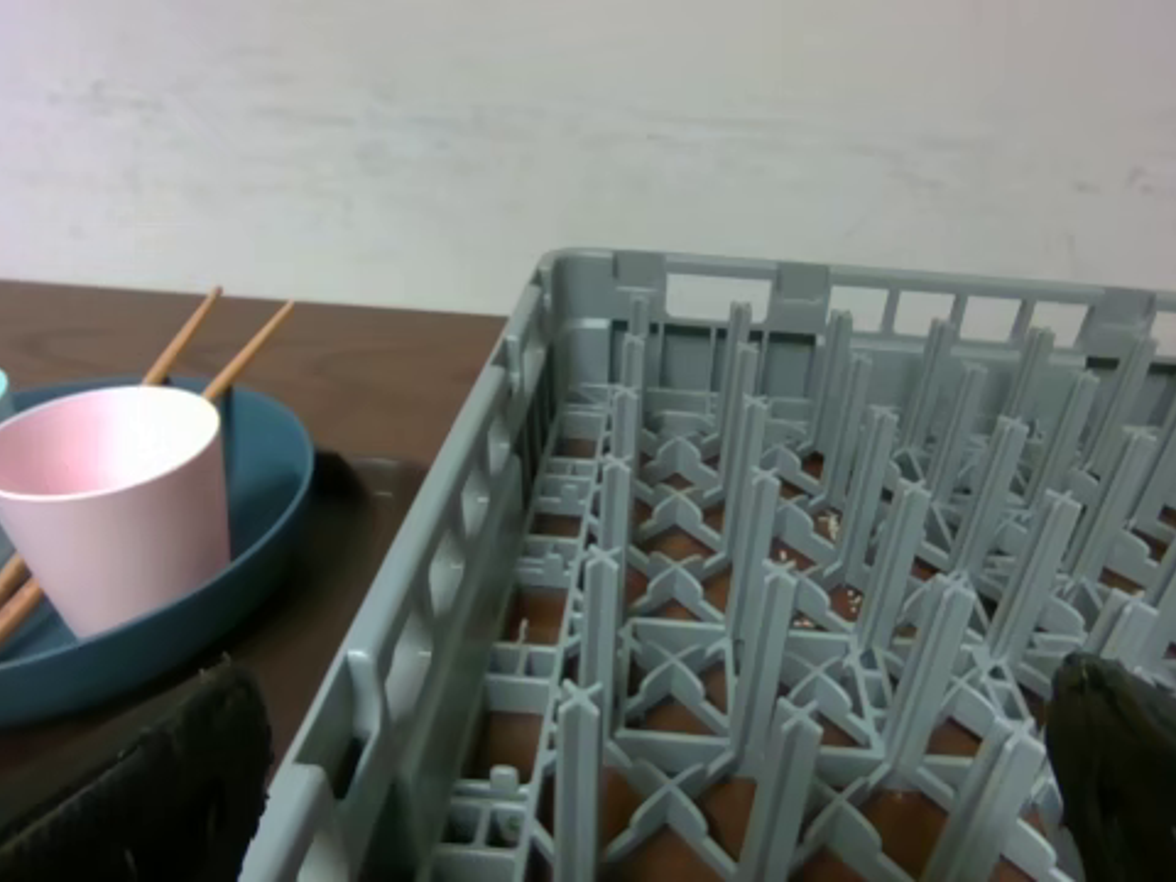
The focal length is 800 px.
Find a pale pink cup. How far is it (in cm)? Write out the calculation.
Pixel: (94, 469)
Edge pixels: (72, 395), (166, 603)
Span in the image = √((166 - 72)² + (603 - 395)²) = 228 px
Real span ≈ 8.8 cm
Depth = focal length · real span / span in the image = 800 · 8.8 / 228 = 30.9 cm
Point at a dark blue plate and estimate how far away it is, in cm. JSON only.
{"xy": [50, 674], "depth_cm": 24.9}
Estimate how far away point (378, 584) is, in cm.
21.1
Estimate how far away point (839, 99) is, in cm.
52.9
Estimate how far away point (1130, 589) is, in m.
0.370
